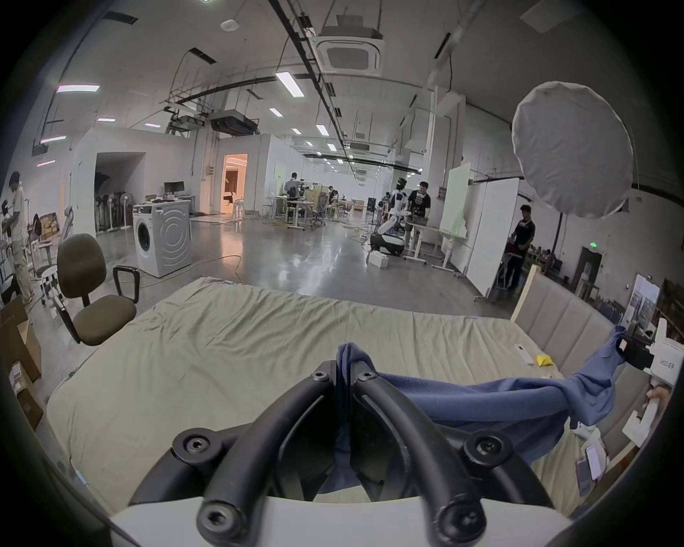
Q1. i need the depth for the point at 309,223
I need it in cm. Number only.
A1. 586.0

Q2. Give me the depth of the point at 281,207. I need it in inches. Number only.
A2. 250.3

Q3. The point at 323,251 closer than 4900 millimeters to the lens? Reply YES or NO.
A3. YES

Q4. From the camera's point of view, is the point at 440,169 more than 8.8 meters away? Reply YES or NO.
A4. NO

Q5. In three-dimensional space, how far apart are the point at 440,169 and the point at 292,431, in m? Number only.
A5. 6.388

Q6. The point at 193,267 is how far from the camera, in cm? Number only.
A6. 218.8

